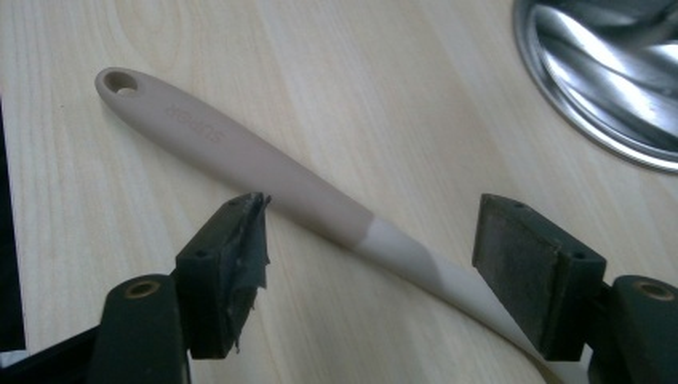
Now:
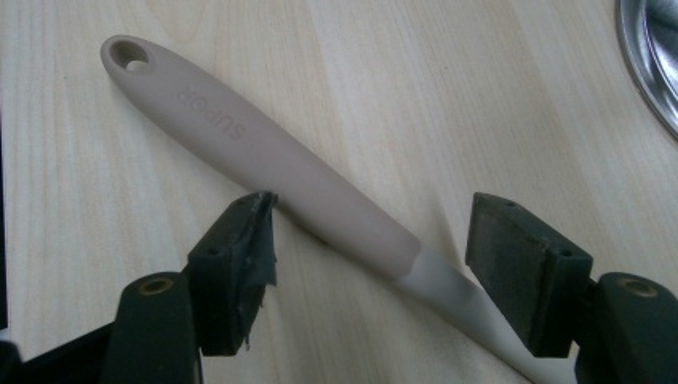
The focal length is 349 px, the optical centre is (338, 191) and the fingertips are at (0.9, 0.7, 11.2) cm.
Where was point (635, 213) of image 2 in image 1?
[544, 181]
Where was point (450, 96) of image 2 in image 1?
[389, 100]
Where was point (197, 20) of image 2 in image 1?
[174, 52]
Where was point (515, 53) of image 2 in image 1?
[438, 64]
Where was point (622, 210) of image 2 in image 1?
[534, 179]
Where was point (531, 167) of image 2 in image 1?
[459, 151]
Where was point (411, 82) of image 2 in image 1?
[357, 91]
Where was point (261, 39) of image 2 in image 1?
[230, 64]
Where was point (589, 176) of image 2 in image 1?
[505, 155]
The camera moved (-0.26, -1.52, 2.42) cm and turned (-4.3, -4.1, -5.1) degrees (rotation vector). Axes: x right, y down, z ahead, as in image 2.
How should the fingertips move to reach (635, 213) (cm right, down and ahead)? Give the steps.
Match in image 1: (544, 181)
Lens distortion: small
With the camera's turn undone = (544, 181) rotated by (4.3, 4.1, 5.1) degrees = (581, 174)
Shift in x = 581 − 635 = -54 px
Pixels from centre = 581 − 338 = 243 px
Depth = (focal length × move right − pixels from centre × move ahead) / shift = (349 × (-0.26) − 243 × 2.42) / (-54) = (-90.74 − 588.06) / (-54) = -678.8 / (-54) = 12.6 cm
Right of the camera ≈ 10.9 cm
Down from the camera ≈ 0.8 cm
Offset = (right, down, depth) − fingertips = (10.9, 0.8, 12.6) − (0.9, 0.7, 11.2) = (10.0, 0.1, 1.4) cm
Between the fingers? no
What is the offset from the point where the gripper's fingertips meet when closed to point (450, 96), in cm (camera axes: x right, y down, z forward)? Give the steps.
Match in image 1: (389, 100)
Lens distortion: small
With the camera's turn undone = (389, 100) rotated by (4.3, 4.1, 5.1) degrees = (426, 76)
Shift in x = 426 − 450 = -24 px
Pixels from centre = 426 − 338 = 88 px
Depth = (focal length × move right − pixels from centre × move ahead) / shift = (349 × (-0.26) − 88 × 2.42) / (-24) = (-90.74 − 212.96) / (-24) = -303.7 / (-24) = 12.7 cm
Right of the camera = (x − centre x) × depth / focal length = (450 − 338) × 12.7 / 349 = 4.1 cm
Down from the camera = (y − centre y) × depth / focal length = (96 − 191) × 12.7 / 349 = -3.5 cm
Offset = (right, down, depth) − fingertips = (4.1, -3.5, 12.7) − (0.9, 0.7, 11.2) = (3.2, -4.2, 1.5) cm
Between the fingers? no
